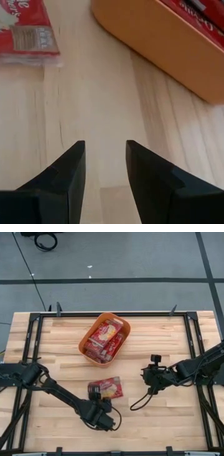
What does the arm have to do, in the gripper's frame, to bring its fingertips to the tub at <183, 62>? In mm, please. Tell me briefly.
Approximately 96 millimetres right, 29 millimetres up and 139 millimetres forward.

